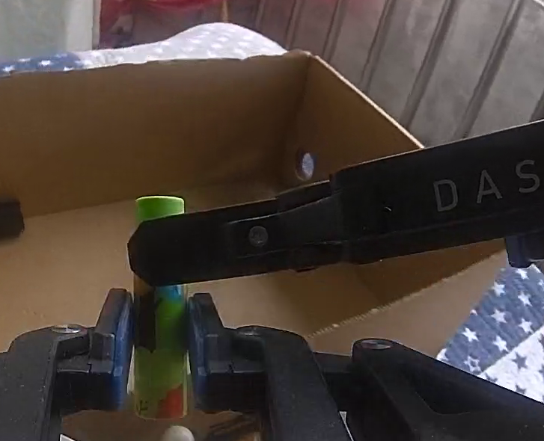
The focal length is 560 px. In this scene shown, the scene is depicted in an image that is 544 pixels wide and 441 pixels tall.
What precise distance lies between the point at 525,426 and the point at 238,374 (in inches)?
1.93

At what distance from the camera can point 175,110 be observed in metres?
0.345

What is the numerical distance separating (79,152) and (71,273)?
76mm

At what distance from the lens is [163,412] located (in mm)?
134

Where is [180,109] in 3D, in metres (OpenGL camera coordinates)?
(-0.056, 0.070, -0.346)

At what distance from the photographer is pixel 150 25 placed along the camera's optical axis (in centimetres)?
138.6

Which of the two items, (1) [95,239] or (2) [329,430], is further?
(1) [95,239]

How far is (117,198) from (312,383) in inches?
12.06

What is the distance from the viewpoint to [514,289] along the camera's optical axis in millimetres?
446

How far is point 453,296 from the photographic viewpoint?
0.267 meters

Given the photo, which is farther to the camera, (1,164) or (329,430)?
(1,164)

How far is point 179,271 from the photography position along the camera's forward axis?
117mm

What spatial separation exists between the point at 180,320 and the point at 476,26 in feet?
3.788

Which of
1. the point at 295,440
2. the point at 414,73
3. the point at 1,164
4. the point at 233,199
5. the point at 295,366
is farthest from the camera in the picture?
the point at 414,73

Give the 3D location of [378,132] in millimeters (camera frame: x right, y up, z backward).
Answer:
(70, 55, -358)

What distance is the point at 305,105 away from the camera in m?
0.395

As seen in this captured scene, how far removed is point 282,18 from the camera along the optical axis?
1420 mm
